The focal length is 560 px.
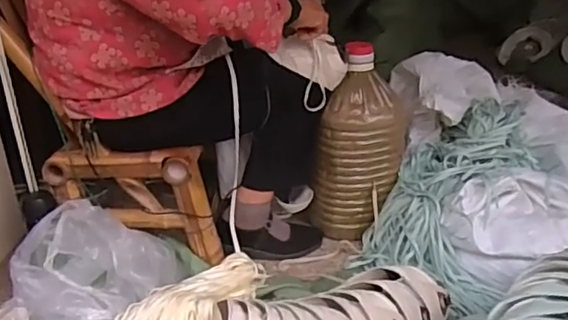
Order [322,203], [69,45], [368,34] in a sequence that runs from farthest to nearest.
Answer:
[368,34] → [322,203] → [69,45]

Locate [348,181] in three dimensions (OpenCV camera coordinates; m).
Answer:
(0.135, 0.045, 1.195)

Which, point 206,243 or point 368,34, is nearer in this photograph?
point 206,243

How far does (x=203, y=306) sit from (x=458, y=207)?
50.4 centimetres

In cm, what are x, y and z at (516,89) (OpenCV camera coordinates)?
(53.4, -16.1, 131.7)

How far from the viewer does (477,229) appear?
106.6 centimetres

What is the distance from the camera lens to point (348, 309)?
877 mm

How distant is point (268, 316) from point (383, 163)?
0.490 m

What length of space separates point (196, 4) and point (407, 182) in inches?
24.37

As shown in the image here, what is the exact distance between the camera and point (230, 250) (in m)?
1.123

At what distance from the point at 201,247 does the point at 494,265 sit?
22.10 inches

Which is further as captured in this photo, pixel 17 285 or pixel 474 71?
pixel 474 71

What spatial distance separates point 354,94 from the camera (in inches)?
45.52

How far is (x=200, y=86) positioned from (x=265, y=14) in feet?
0.737

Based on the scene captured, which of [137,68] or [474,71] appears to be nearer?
[137,68]

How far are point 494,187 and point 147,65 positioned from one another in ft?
2.220

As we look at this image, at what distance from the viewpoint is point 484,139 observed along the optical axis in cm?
121.9

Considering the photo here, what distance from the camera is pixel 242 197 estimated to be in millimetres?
1160

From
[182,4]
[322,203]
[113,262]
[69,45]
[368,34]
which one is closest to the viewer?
[182,4]

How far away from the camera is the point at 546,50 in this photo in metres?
2.338

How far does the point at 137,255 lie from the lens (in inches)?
39.53

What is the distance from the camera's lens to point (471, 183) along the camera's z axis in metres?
1.091

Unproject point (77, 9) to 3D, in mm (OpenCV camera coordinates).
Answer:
(-334, -243, 902)
